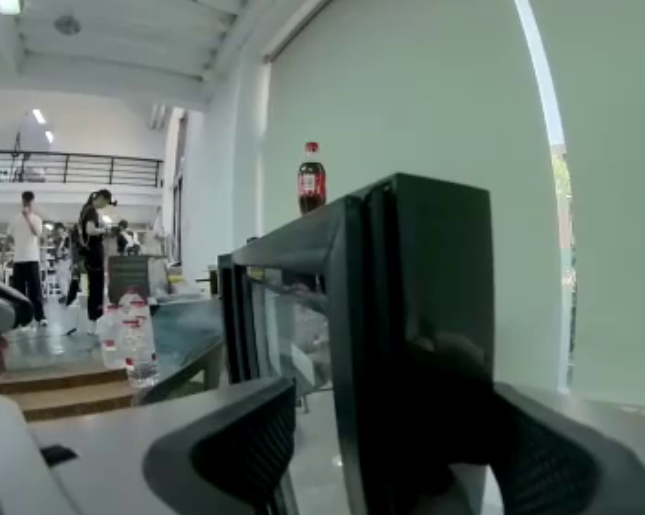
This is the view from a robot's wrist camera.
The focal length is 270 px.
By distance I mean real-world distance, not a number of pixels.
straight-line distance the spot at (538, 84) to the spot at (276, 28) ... 1.82 m
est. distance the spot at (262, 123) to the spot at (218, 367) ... 1.65 m
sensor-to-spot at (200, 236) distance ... 2.76 m
